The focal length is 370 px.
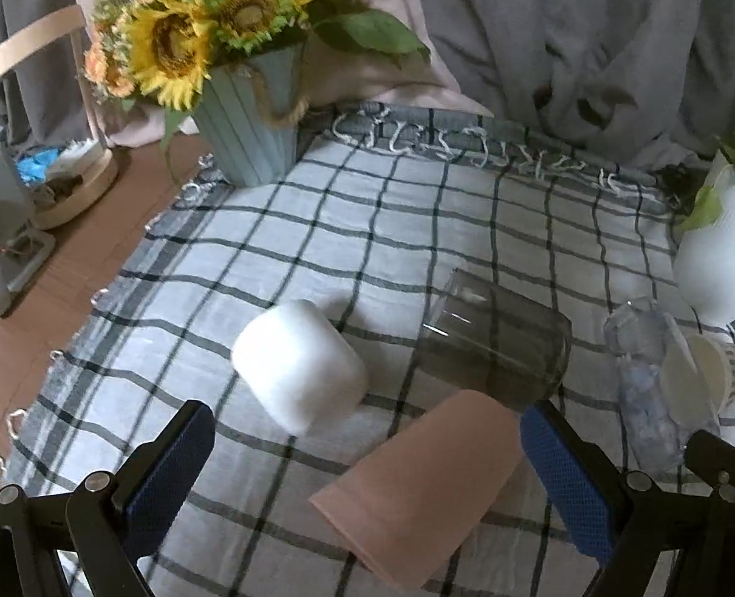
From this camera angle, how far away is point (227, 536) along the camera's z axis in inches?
7.41

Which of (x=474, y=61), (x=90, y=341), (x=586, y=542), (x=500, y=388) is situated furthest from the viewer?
(x=474, y=61)

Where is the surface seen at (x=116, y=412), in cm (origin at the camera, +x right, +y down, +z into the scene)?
(-19.8, 9.1, 23.7)

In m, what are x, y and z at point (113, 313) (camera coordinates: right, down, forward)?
(-0.242, 0.014, 0.297)

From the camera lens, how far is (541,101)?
364 mm

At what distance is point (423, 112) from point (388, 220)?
0.588 feet

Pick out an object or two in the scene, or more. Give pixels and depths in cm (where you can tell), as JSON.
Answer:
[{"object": "wooden hoop tray", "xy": [68, 177]}, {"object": "checked cloth", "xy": [311, 225], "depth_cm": 36.2}, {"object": "smoky grey glass", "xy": [494, 344]}, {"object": "wooden table", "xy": [87, 249], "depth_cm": 36.7}, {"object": "white cup", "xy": [299, 368], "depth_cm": 20.3}, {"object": "pink cup", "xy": [421, 486], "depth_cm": 15.5}]

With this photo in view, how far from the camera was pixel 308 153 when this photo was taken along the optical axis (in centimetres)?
45.1

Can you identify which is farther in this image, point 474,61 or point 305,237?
point 474,61

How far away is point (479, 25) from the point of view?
0.34 metres

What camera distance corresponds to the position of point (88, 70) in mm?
216

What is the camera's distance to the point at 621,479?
6.3cm

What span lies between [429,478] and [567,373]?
0.526ft

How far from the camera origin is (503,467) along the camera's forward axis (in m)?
0.17

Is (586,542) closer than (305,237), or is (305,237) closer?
(586,542)

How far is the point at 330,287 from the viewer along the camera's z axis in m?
0.31

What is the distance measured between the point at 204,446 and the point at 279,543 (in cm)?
14.0

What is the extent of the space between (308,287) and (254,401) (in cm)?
10.9
